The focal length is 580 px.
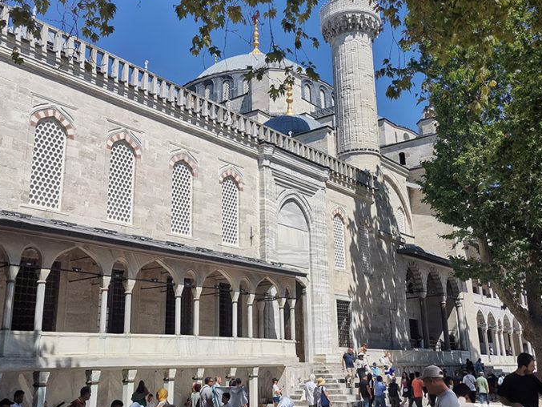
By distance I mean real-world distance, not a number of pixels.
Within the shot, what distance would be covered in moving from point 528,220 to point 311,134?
1635cm

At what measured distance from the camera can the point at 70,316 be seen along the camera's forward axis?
16.1 m

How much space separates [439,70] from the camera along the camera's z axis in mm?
21412

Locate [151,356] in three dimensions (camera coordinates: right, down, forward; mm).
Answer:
(-3207, 4093, 16039)

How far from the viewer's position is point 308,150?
25571 mm

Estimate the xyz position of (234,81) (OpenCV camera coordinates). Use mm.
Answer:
(-3088, -10276, 48693)

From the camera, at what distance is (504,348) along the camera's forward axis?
4083 cm

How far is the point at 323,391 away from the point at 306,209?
32.5 feet

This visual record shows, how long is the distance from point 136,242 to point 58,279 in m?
2.64

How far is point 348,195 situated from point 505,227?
856cm

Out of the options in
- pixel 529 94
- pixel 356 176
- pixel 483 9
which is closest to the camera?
pixel 483 9

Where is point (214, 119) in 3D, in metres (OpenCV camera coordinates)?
(-2.07, -3.07, 21.26)

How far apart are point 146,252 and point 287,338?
916cm

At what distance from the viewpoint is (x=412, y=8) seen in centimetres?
788

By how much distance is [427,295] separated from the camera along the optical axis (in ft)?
106

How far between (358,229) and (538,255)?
874 centimetres

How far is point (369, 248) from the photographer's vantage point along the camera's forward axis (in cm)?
2844

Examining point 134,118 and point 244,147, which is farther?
point 244,147

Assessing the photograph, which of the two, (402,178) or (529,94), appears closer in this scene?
(529,94)

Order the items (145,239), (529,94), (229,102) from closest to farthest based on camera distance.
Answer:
(529,94) → (145,239) → (229,102)

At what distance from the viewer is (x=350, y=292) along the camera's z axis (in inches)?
1029

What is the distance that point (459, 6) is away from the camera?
7.24 metres

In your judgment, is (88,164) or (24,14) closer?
(24,14)
